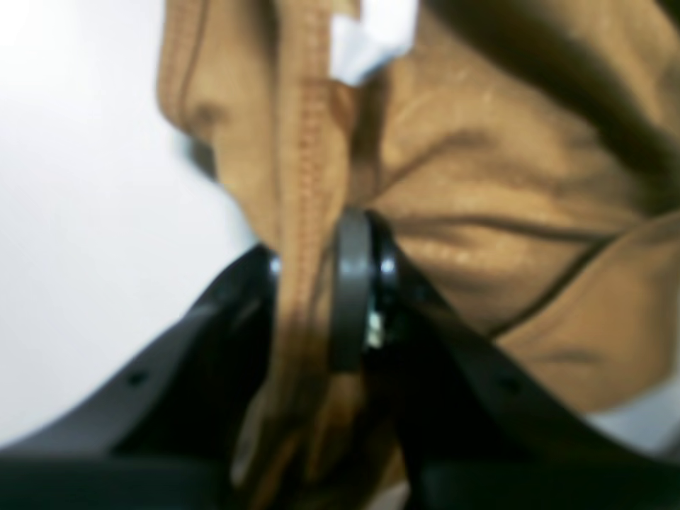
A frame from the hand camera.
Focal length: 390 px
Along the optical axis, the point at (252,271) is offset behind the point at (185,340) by 2.2 centimetres.
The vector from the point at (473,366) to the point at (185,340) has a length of 5.2 centimetres.
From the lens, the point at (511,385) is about 6.4 centimetres away.
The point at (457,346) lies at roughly 7.1 centimetres from the camera.
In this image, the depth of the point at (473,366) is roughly 6.7 centimetres.
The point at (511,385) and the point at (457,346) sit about 1.1 centimetres from each other.
